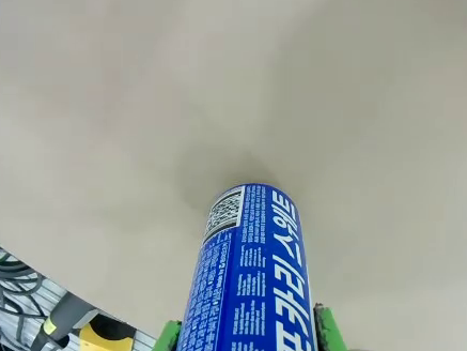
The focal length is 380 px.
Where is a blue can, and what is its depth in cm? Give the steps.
Pixel: (246, 287)
Opposite edges: (182, 323), (314, 323)
Apparent span = 314 − 182 = 132 px
Actual span ≈ 4.4 cm
Distance from the camera = focal length × actual span / apparent span = 380 × 4.4 / 132 = 12.7 cm
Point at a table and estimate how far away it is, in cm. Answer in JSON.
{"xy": [397, 125], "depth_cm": 18.0}
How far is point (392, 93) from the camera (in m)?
0.169
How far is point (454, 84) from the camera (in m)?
0.160
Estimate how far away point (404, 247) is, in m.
0.230
